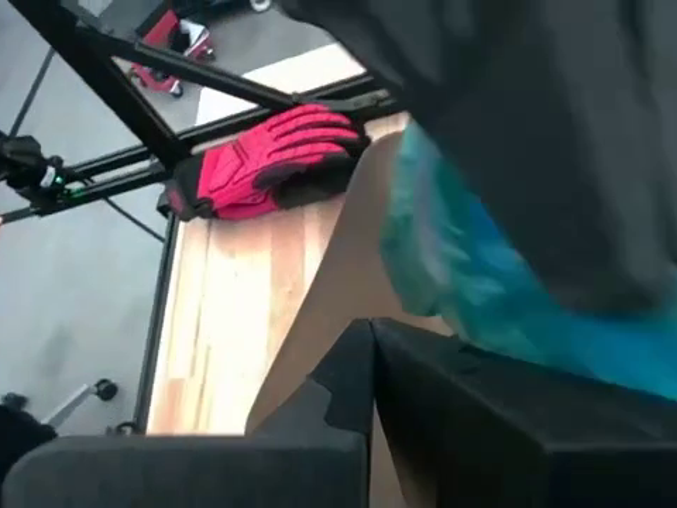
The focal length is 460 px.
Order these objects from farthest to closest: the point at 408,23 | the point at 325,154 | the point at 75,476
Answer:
the point at 325,154
the point at 408,23
the point at 75,476

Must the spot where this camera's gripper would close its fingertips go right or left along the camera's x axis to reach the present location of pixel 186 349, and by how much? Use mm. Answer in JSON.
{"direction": "left", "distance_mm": 182}

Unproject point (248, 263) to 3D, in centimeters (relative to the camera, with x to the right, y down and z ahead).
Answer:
(-11.0, 1.1, 55.2)

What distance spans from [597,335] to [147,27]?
7.742ft

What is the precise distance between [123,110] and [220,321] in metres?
0.295

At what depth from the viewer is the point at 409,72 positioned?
0.213ft

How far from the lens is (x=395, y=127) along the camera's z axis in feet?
1.905

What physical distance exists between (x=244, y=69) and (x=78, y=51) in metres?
1.702

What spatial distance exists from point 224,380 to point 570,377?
18.23 inches

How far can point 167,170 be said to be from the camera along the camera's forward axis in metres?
0.648

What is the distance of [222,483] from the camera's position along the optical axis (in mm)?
36

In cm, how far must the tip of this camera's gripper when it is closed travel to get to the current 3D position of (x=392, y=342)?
2.3

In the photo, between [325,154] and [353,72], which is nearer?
[325,154]

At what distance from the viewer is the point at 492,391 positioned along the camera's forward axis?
58 mm

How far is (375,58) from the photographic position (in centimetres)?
6.9

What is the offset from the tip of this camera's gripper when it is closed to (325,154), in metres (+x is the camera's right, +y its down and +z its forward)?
(-0.022, -0.128, 0.392)

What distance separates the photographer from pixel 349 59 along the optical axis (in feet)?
2.226

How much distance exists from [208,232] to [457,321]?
1.823 feet

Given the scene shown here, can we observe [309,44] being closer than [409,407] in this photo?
No

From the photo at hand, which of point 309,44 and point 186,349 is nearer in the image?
point 186,349

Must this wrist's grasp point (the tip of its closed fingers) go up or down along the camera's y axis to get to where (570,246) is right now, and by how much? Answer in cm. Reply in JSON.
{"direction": "up", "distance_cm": 2.0}

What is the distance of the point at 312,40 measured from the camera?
79.78 inches

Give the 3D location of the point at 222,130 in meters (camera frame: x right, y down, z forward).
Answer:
(-0.172, -0.181, 0.664)

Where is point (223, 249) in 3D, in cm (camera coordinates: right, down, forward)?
(-14.7, -0.6, 57.6)

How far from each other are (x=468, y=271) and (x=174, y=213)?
1.798 feet

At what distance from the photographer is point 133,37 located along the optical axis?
19.89 inches

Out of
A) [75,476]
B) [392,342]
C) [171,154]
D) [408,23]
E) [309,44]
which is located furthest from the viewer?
[309,44]
